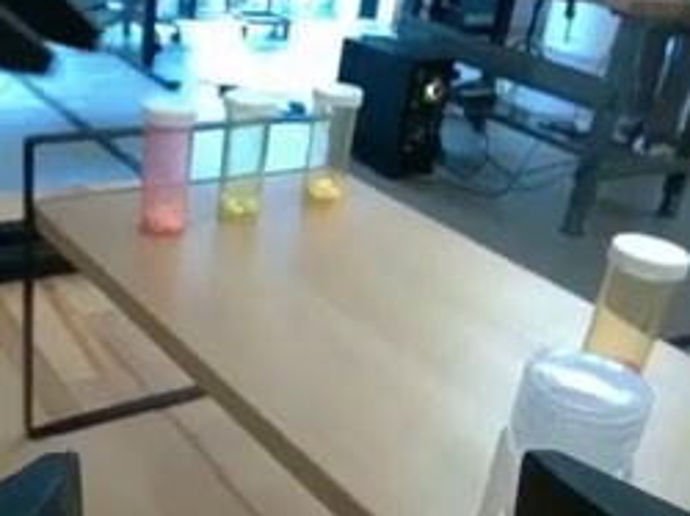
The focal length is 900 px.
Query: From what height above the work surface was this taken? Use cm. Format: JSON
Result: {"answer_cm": 31.5}
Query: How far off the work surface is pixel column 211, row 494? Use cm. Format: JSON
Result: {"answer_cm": 0.0}
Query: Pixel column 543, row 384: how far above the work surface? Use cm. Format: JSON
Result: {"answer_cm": 20.0}
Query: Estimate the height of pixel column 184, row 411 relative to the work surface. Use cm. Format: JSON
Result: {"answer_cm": 0.0}
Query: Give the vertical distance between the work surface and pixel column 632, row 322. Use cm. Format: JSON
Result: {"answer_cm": 17.8}
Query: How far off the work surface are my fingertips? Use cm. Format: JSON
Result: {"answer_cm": 24.6}
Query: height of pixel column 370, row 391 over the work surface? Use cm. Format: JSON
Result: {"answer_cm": 14.3}
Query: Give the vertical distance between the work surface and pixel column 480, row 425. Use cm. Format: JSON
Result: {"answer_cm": 14.3}
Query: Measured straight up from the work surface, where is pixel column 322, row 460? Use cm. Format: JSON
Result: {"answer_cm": 14.3}
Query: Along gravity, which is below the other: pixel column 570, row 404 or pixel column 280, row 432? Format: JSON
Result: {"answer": "pixel column 280, row 432"}
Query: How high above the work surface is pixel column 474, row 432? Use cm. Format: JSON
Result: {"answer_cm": 14.3}
